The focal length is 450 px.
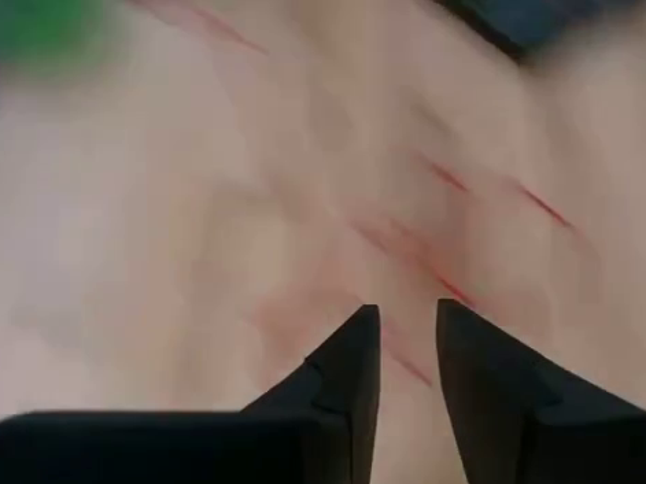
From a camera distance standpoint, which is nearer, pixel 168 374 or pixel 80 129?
pixel 168 374

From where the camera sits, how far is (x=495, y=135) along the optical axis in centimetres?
32.1

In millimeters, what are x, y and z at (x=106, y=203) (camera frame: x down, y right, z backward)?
(-32, -178, -389)

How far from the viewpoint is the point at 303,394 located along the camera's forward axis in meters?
0.062

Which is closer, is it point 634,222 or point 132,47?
point 634,222

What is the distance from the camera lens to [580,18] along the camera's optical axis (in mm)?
333

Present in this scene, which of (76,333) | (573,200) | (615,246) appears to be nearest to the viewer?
(615,246)

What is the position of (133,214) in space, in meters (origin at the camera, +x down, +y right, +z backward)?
(-0.022, -0.150, -0.374)

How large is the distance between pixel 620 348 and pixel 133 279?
32.3 cm

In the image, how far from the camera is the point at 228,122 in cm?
40.2

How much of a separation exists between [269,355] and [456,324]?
0.682 ft

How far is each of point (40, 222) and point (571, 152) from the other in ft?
1.393

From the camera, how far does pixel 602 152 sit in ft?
0.949

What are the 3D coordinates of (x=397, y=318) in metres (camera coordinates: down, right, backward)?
(0.047, 0.046, -0.270)

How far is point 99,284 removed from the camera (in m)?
0.346

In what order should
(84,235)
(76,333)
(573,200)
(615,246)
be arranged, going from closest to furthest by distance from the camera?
1. (615,246)
2. (573,200)
3. (76,333)
4. (84,235)

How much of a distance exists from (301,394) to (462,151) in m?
0.293

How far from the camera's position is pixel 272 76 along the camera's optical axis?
0.419 metres

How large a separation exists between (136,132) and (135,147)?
2.0cm

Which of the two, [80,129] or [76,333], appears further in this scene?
[80,129]

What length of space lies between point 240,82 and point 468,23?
21.5 centimetres

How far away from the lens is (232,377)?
28.0 cm

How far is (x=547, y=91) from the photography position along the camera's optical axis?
329 millimetres
